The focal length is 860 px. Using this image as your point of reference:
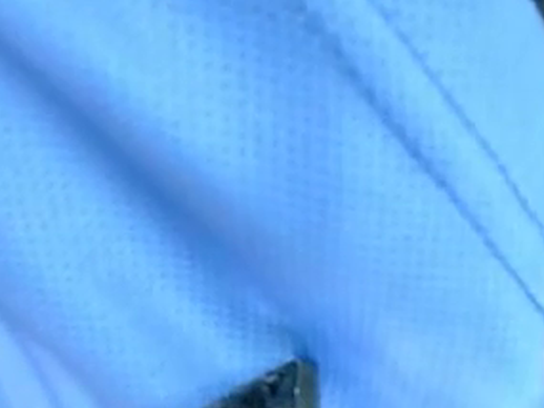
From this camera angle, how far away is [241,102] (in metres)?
0.112

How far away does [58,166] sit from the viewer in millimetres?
123

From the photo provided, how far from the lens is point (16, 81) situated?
120 millimetres

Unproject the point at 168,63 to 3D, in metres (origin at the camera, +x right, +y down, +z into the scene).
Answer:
(-0.013, -0.018, 0.112)

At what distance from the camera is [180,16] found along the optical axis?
0.364 feet

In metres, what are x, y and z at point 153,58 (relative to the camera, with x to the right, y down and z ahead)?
(-0.015, -0.018, 0.112)

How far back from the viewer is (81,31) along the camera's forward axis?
0.370ft

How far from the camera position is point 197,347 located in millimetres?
128

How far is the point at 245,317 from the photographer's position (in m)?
0.127

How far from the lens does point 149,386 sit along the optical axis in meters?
0.129

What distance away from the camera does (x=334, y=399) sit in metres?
0.129
